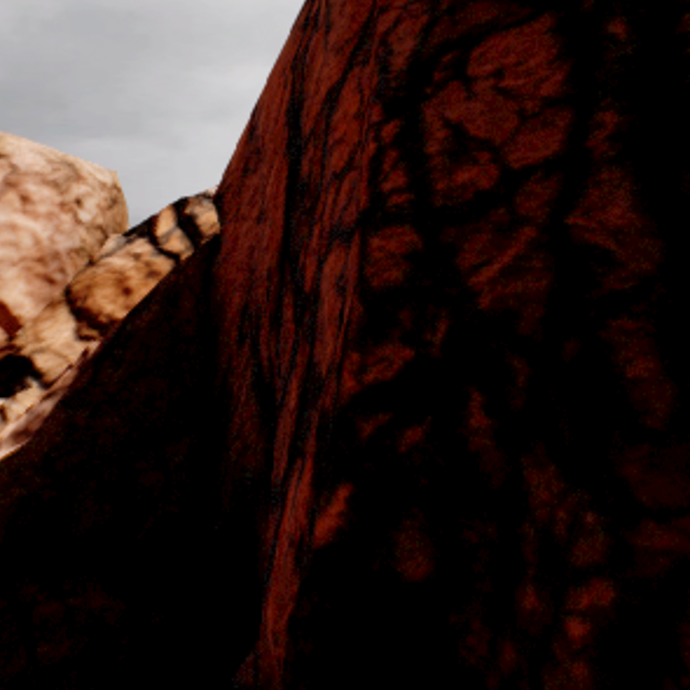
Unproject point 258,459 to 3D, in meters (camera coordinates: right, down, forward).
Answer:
(-1.12, 1.34, 9.69)

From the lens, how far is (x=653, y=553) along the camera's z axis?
14.7ft

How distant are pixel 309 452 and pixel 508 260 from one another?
2192 millimetres

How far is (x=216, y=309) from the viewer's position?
494 inches

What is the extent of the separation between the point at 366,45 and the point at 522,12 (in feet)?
6.37

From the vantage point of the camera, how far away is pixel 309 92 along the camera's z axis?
30.1ft

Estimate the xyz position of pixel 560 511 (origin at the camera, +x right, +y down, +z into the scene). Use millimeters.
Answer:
(1239, 919, 4816)

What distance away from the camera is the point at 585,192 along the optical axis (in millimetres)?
5251

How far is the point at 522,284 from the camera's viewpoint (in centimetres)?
517

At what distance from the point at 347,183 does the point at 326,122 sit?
1347mm

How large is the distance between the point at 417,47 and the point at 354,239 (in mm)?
1974

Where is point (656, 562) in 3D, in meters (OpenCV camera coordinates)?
(1.63, 1.10, 4.46)

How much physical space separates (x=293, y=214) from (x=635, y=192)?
4733 millimetres

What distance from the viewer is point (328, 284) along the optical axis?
6.97 meters

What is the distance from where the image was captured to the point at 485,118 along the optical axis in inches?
233

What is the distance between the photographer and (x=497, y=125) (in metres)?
5.84

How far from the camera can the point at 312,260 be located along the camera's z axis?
776 centimetres

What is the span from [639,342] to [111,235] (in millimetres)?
41961

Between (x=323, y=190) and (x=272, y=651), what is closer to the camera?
(x=272, y=651)
